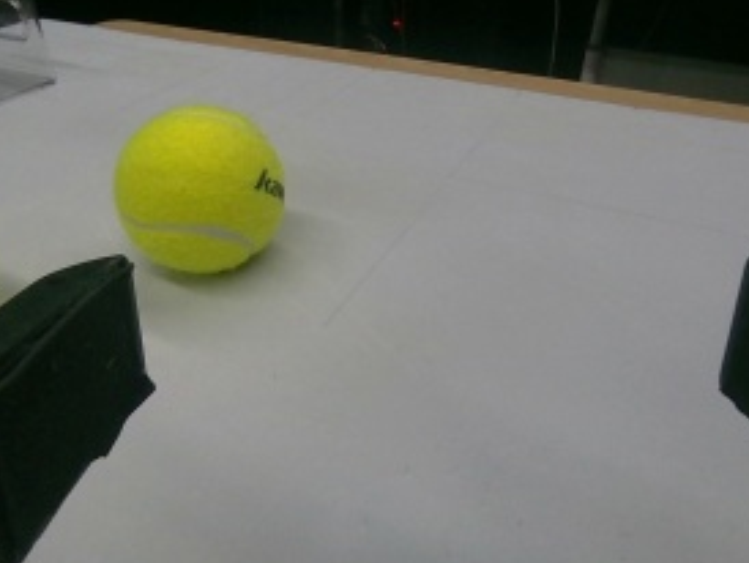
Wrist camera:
Does a 1.7 inches opening suffice to grasp the tennis ball near (200, 181) across its width?

no

